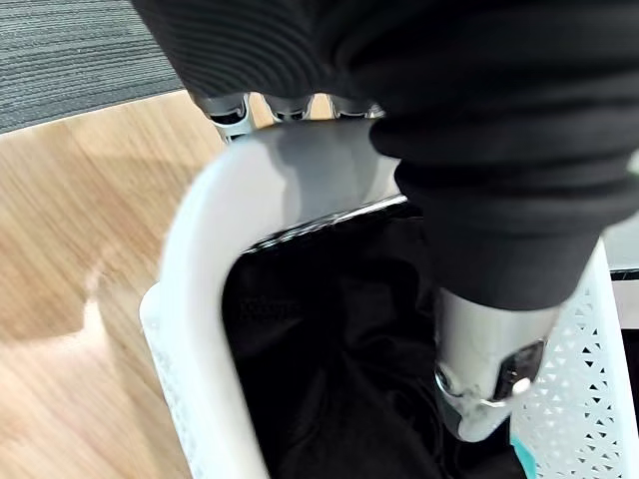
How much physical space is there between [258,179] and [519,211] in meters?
0.061

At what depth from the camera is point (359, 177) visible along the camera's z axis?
96 millimetres

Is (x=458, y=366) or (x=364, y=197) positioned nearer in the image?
(x=458, y=366)

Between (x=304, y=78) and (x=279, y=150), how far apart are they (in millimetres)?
23

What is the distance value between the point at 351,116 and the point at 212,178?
0.047 meters

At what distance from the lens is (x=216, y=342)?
77 millimetres

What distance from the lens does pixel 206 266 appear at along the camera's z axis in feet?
0.249

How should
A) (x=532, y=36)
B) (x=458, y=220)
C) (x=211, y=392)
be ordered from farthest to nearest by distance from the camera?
1. (x=211, y=392)
2. (x=458, y=220)
3. (x=532, y=36)

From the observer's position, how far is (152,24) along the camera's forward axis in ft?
0.201

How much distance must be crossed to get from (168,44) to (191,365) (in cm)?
7.3

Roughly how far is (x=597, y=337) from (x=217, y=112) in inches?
9.74

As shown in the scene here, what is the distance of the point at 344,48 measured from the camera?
0.159 ft

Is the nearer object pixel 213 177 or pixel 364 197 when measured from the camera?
pixel 213 177

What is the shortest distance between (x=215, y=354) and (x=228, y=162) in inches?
1.93

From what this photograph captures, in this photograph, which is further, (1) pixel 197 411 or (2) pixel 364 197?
(2) pixel 364 197

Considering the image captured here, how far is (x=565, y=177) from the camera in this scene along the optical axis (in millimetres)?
43

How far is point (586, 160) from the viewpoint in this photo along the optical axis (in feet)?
0.134

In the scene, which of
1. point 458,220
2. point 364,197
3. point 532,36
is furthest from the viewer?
point 364,197

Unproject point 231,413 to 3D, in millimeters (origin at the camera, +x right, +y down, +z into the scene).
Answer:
(-24, 42, 77)

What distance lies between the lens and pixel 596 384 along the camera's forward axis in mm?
190

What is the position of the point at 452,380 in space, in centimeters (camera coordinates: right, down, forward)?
(3.3, 3.5, 7.9)

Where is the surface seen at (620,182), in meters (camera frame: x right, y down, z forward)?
(0.041, -0.009, 0.042)

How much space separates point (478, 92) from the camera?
1.59 inches
